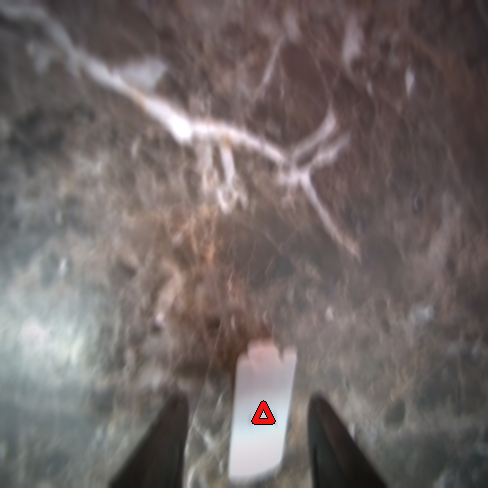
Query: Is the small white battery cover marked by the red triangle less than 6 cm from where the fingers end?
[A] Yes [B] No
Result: [A]
